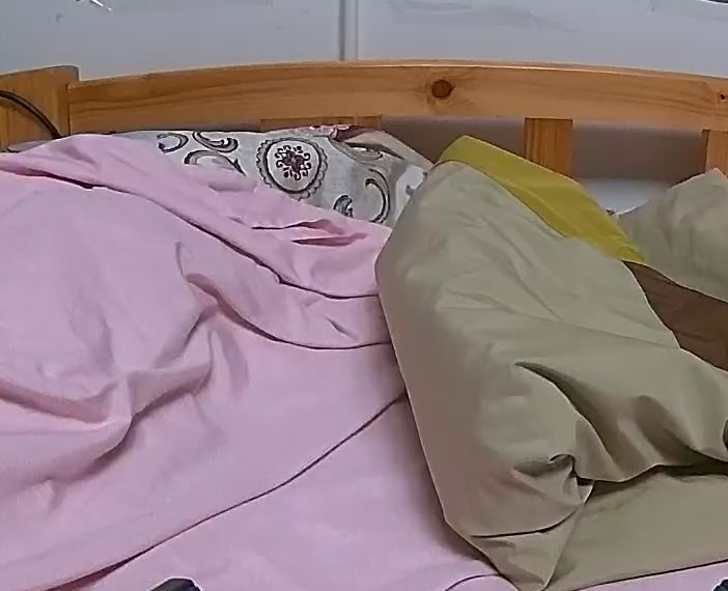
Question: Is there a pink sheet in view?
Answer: Yes.

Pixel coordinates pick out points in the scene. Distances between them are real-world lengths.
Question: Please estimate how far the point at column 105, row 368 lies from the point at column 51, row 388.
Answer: Around 4.7 centimeters.

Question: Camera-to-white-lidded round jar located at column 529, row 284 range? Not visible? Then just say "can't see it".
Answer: can't see it

